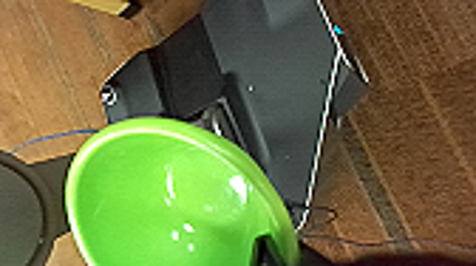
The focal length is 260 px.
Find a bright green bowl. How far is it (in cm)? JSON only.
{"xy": [174, 202], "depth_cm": 17.6}
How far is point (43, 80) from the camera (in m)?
1.429
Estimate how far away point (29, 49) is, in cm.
145.1
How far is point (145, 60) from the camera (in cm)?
66.6
